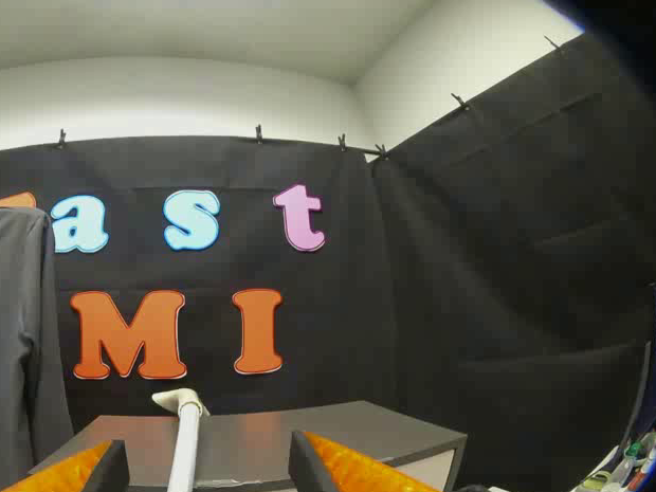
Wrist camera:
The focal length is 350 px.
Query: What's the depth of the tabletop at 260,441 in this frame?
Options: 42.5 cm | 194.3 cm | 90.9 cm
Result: 42.5 cm
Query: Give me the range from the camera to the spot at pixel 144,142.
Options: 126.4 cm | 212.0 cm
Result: 126.4 cm
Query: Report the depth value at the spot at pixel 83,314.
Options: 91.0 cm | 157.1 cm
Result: 91.0 cm
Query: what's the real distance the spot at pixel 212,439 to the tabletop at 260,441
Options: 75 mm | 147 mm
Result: 75 mm
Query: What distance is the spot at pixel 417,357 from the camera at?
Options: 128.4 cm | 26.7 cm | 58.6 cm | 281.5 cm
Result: 128.4 cm
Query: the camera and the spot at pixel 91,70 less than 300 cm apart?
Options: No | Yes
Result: Yes
